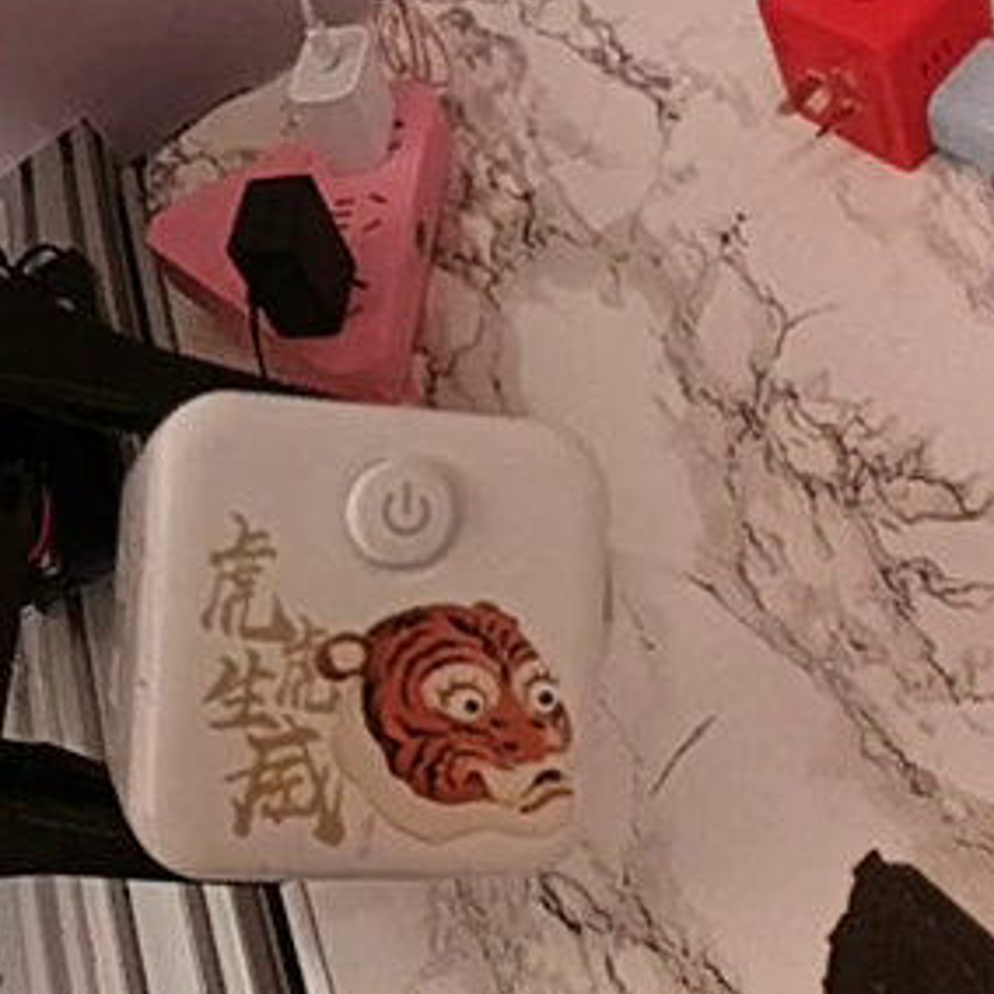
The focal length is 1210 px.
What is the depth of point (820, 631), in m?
0.316
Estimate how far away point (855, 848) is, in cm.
27.7
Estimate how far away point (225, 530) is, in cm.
13.3
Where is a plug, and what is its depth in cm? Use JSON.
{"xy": [337, 92], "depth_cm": 45.1}
